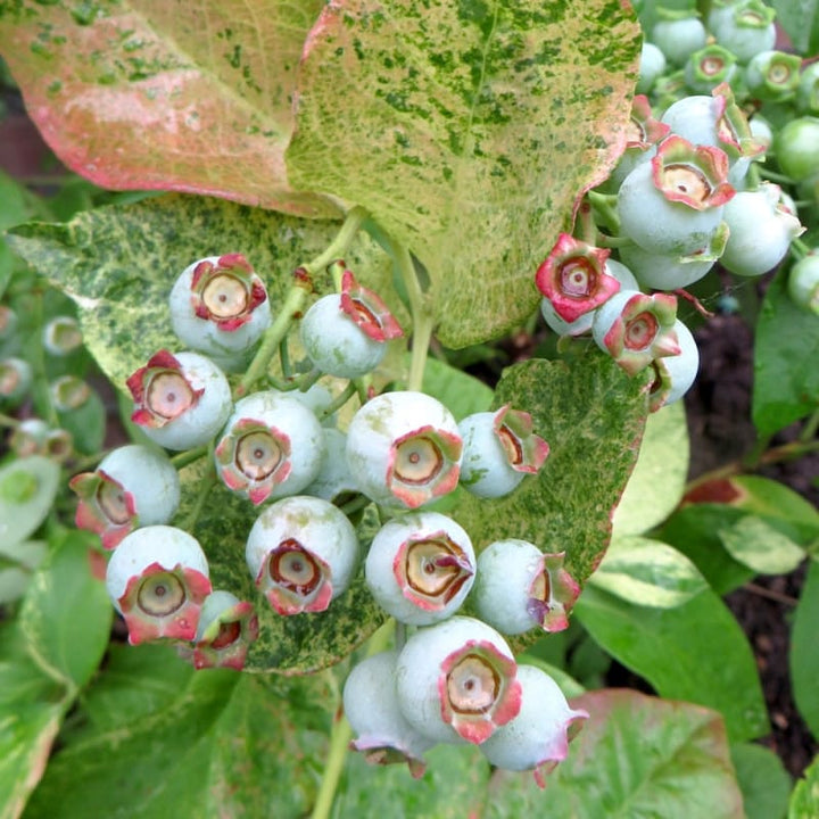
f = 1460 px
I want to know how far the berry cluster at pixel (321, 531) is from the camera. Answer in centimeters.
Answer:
It's 13.2 centimeters away.
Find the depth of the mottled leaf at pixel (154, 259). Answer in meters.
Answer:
Estimated at 0.167 meters.
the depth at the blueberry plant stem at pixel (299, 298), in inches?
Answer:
Looks like 5.8 inches.
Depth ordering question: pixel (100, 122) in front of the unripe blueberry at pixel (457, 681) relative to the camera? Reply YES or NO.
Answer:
NO
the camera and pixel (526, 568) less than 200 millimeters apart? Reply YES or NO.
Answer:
YES
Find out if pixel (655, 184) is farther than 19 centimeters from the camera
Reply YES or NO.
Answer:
NO
